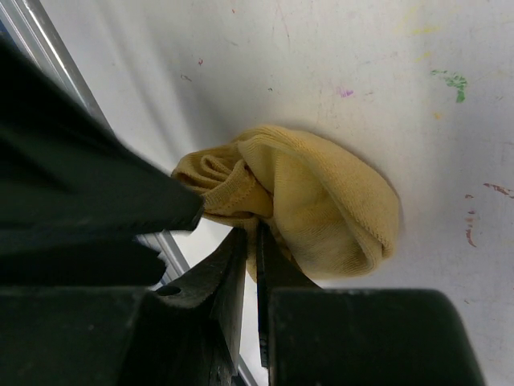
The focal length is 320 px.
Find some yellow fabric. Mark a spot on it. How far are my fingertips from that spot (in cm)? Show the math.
Where the fingertips would meet: at (252, 230), depth: about 14.9 cm
Yellow fabric: at (329, 208), depth: about 11.1 cm
Forward = object depth - fingertip depth = 11.1 - 14.9 = -3.8 cm
Right of the fingertips: about 2.9 cm
Down from the fingertips: about -1.2 cm
Total distance = sqrt(forward^2 + right^2 + down^2) = sqrt((-3.8)^2 + 2.9^2 + (-1.2)^2) = 4.9 cm
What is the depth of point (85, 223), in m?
0.074
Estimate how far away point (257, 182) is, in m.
0.128
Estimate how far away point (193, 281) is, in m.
0.081
